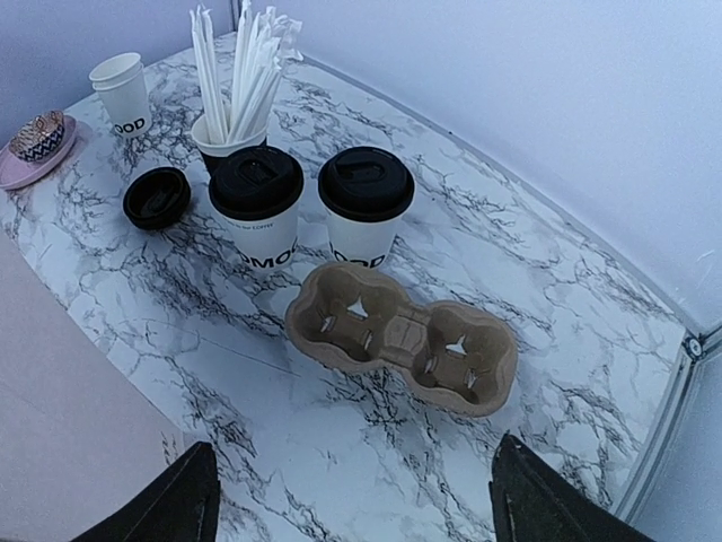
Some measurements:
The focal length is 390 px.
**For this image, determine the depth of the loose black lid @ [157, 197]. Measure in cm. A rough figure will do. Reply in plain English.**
The loose black lid @ [157, 197] lies at roughly 46cm from the camera.

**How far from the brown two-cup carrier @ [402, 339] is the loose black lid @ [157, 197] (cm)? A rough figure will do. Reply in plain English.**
The straight-line distance between the loose black lid @ [157, 197] and the brown two-cup carrier @ [402, 339] is 35cm.

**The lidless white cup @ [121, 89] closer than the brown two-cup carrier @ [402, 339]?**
No.

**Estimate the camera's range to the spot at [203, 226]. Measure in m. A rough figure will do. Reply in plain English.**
The camera sees the spot at [203, 226] at a depth of 0.46m.

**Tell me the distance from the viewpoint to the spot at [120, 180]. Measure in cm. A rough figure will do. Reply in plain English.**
The camera is separated from the spot at [120, 180] by 50cm.

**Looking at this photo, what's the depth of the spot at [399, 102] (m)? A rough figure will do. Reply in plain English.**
The spot at [399, 102] appears at a camera distance of 0.64m.

